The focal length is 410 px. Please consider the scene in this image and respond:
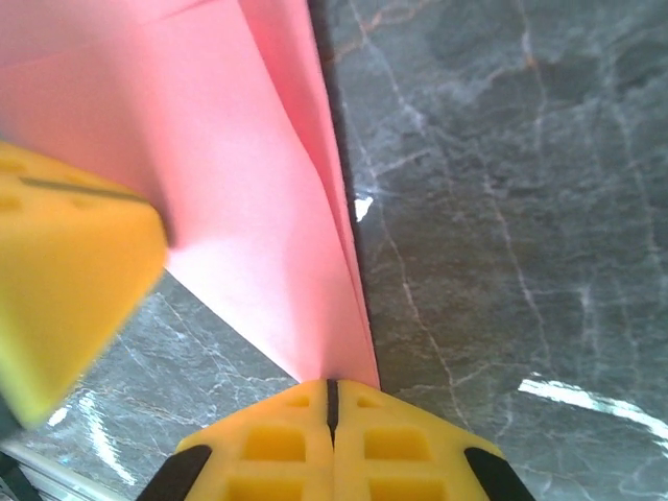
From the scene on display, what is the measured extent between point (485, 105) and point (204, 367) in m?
0.095

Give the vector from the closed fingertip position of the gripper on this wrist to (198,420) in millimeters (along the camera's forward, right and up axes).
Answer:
(33, -44, -19)

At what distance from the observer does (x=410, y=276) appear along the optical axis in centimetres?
7.0

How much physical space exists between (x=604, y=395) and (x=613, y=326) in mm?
14

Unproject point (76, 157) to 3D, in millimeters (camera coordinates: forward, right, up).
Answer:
(85, -55, 19)

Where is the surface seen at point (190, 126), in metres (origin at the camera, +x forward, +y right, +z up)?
(0.071, -0.026, 0.021)

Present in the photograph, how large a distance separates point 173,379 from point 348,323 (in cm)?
7.0

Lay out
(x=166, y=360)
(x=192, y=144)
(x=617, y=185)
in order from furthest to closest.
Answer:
1. (x=166, y=360)
2. (x=192, y=144)
3. (x=617, y=185)

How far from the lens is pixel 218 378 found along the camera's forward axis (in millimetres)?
110

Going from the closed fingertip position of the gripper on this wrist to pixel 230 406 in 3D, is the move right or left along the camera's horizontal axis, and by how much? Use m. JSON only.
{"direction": "left", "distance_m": 0.031}

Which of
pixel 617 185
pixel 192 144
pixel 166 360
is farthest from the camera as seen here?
pixel 166 360

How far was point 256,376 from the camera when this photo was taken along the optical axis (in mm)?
103

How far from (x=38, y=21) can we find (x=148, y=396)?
0.108 metres

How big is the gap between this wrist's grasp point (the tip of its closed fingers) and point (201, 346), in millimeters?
39

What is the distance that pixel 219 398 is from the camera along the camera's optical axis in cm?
11.5

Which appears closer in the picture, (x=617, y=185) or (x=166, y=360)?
(x=617, y=185)

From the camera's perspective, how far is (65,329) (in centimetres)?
6.5

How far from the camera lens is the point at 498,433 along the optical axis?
0.262 ft

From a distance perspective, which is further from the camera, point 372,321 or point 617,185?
point 372,321

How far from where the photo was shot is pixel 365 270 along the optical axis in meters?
0.073

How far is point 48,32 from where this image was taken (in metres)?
0.073

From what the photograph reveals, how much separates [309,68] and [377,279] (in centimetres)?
3.6

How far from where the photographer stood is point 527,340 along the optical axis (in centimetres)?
6.7

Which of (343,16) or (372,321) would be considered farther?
(372,321)

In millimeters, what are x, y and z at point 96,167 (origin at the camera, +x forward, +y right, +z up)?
(85, -51, 17)

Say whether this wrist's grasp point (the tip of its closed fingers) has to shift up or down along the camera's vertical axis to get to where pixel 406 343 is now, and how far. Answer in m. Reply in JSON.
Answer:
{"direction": "up", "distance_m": 0.017}
